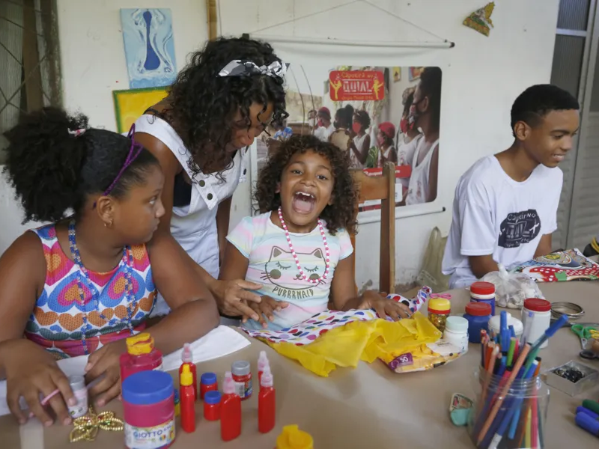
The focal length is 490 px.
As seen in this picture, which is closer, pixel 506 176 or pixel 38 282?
pixel 38 282

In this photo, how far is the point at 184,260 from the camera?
4.64ft

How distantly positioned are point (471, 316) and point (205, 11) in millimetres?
2141

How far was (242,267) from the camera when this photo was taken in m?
1.83

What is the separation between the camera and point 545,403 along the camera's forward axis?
85 centimetres

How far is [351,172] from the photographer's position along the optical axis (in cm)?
204

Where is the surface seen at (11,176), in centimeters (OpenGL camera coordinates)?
(-69, 11, -115)

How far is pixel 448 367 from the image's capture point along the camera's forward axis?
1.15m

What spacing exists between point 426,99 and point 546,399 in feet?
9.61

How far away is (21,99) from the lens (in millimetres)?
2283

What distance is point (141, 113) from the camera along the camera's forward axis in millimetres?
2541

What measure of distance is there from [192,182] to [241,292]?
439 millimetres

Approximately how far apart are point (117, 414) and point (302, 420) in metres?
0.35

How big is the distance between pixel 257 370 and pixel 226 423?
0.67 feet

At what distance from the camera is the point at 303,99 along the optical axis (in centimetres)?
304

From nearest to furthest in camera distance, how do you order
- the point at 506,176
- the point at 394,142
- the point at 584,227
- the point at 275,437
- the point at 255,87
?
the point at 275,437, the point at 255,87, the point at 506,176, the point at 394,142, the point at 584,227

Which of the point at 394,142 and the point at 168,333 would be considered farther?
the point at 394,142

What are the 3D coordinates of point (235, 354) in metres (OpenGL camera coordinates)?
(-0.15, -0.30, -1.14)

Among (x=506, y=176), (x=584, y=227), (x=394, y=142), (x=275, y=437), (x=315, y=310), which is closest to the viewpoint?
(x=275, y=437)

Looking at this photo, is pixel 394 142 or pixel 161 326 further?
pixel 394 142

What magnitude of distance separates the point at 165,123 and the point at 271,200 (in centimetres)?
56

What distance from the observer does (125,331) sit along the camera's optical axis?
1.31 meters

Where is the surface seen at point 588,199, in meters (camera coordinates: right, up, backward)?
(2.64, 0.23, -4.57)
